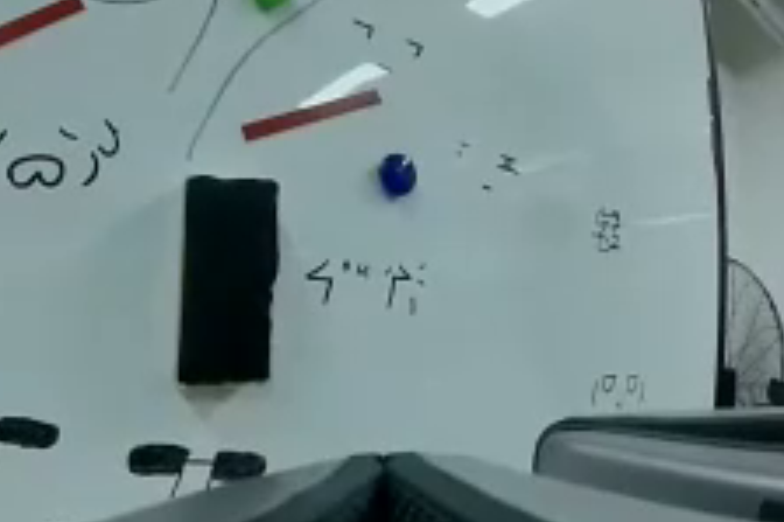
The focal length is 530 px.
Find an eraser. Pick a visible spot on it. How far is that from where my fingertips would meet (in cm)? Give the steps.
Where the fingertips would meet: at (407, 442), depth ≈ 11.0 cm
Eraser: at (229, 282), depth ≈ 27.0 cm
Forward = object depth − fingertip depth = 27.0 − 11.0 = 16.0 cm
Right of the fingertips ≈ -8.3 cm
Down from the fingertips ≈ -1.0 cm
Total distance = √(forward² + right² + down²) = √(16.0² + (-8.3)² + (-1.0)²) = 18.1 cm
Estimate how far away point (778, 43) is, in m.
2.36
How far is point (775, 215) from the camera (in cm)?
234.5
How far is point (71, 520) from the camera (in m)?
0.23
